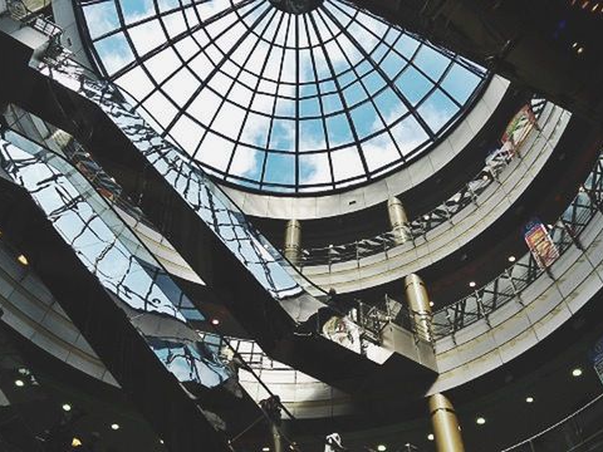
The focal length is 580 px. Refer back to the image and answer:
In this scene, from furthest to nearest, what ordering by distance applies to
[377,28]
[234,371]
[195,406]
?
[377,28]
[234,371]
[195,406]

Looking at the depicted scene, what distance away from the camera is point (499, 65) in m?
7.04

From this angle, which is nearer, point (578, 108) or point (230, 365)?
point (578, 108)

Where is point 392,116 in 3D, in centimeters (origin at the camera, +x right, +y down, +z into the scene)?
(444, -535, 2822)

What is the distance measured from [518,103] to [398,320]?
12.4 meters

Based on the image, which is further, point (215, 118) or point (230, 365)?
point (215, 118)

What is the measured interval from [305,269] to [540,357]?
35.5 feet

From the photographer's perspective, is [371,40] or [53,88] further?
[371,40]

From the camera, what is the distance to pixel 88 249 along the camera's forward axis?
975 centimetres

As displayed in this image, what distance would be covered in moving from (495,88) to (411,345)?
44.7 feet

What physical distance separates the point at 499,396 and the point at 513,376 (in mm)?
921

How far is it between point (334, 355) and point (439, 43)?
9424 millimetres

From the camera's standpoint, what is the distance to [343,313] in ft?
50.9

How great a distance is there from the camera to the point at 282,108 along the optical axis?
2875cm

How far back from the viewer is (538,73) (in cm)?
677

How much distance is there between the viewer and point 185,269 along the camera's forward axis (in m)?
20.9

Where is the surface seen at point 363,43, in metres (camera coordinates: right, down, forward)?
(2.89, -8.49, 26.94)

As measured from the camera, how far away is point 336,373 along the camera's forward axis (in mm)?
16061

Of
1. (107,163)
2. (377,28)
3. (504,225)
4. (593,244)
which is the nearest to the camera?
(107,163)

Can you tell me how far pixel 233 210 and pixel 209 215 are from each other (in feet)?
5.29

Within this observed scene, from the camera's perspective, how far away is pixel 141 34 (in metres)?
25.5

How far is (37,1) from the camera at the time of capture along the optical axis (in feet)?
59.1

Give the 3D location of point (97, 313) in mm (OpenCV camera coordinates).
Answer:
(-3308, 1416, 9504)
